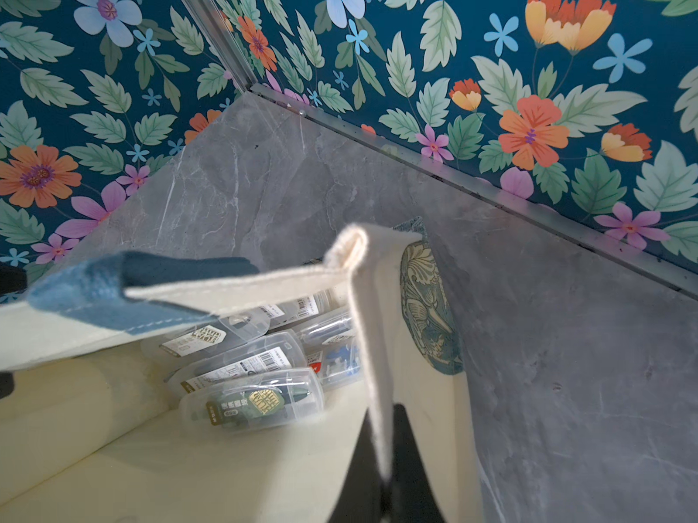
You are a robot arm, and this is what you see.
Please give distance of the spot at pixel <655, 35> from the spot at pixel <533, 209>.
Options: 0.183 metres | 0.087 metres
0.183 metres
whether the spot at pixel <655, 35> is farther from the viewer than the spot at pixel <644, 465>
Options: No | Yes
No
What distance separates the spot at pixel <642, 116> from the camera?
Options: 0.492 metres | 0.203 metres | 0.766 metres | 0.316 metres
0.203 metres
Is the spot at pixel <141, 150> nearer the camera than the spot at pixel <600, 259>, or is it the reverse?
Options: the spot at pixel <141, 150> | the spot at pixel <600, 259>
the spot at pixel <600, 259>
